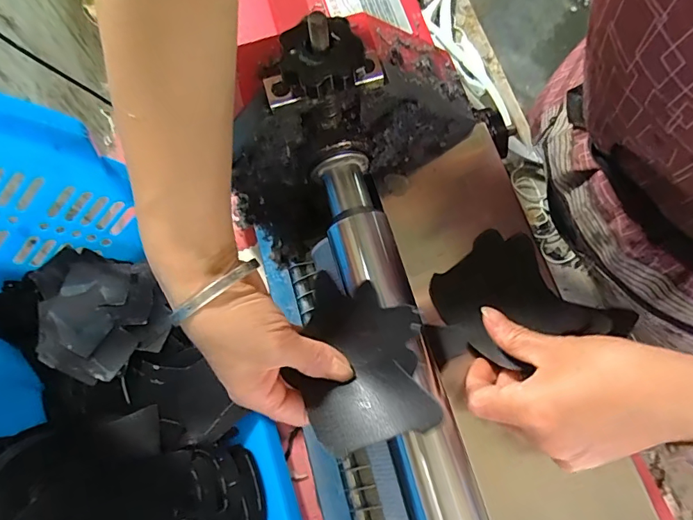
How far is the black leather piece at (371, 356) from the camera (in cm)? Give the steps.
Endpoints: (331, 276), (331, 453)
Actual size ≈ 10.6 cm
Size in pixels = 453 - 276 = 177 px
Focal length ≈ 460 px
Distance from the camera = focal length · actual size / size in pixels = 460 · 10.6 / 177 = 27.5 cm
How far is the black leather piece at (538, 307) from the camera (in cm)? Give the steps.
Endpoints: (429, 295), (638, 315)
Actual size ≈ 14.4 cm
Size in pixels = √((638 - 429)² + (315 - 295)²) = 210 px
Distance from the camera = focal length · actual size / size in pixels = 460 · 14.4 / 210 = 31.5 cm
